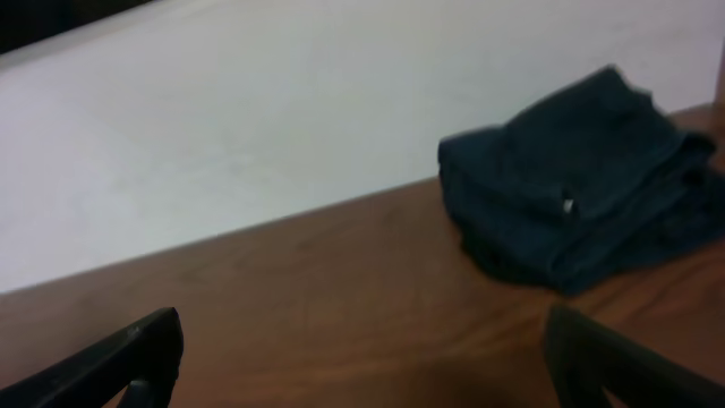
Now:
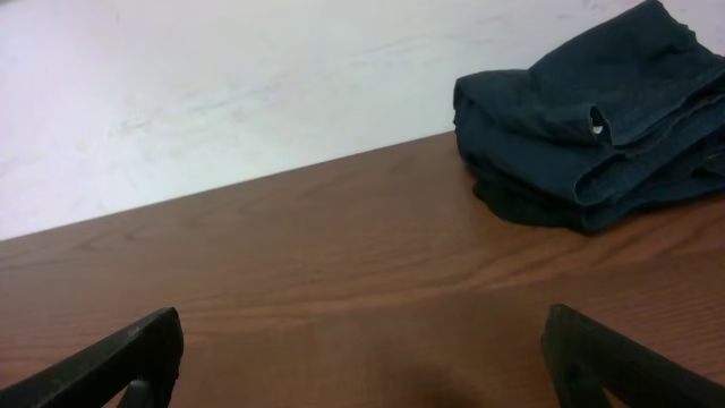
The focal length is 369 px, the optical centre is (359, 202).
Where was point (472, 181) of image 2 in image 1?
[459, 236]
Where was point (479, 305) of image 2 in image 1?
[470, 371]
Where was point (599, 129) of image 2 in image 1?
[570, 204]
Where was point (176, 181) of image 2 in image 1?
[171, 232]
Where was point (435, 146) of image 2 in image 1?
[423, 195]
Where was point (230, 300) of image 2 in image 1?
[233, 365]
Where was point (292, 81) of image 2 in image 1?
[284, 136]
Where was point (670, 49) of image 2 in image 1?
[631, 115]
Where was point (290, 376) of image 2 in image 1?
out of view
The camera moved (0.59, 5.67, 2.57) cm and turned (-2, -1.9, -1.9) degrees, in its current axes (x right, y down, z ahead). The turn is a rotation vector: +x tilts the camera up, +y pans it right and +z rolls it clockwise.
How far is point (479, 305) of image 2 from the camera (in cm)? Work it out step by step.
Match in image 1: (470, 371)
Lens distortion: small
Without the rotation = (470, 371) rotated by (2, 1.9, 1.9) degrees = (476, 361)
Disparity in y = 361 - 305 = 56 px
Pixels from centre = 361 - 202 = 159 px
Depth = (focal length * move down - pixels from centre * move ahead) / disparity = (369 * 5.67 - 159 * 2.57) / 56 = (2092.23 - 408.63) / 56 = 1683.6 / 56 = 30.1 cm
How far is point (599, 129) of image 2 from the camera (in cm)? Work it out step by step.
Match in image 1: (570, 204)
Lens distortion: small
Without the rotation = (570, 204) rotated by (2, 1.9, 1.9) degrees = (587, 198)
Disparity in y = 198 - 129 = 69 px
Pixels from centre = 198 - 202 = -4 px
Depth = (focal length * move down - pixels from centre * move ahead) / disparity = (369 * 5.67 - (-4) * 2.57) / 69 = (2092.23 - (-10.28)) / 69 = 2102.51 / 69 = 30.5 cm
